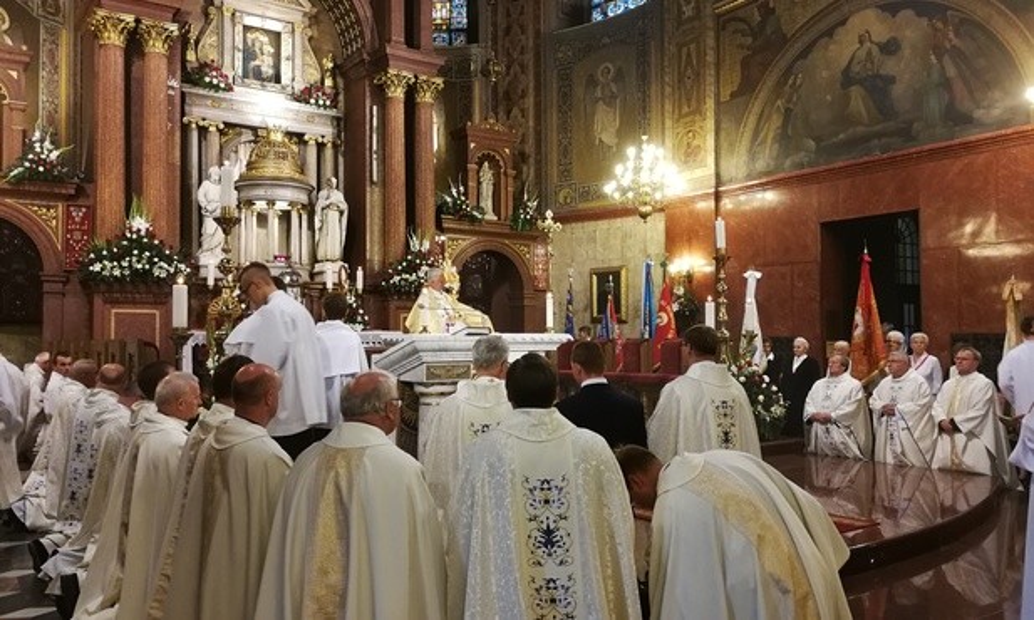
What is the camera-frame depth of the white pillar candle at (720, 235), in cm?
909.4
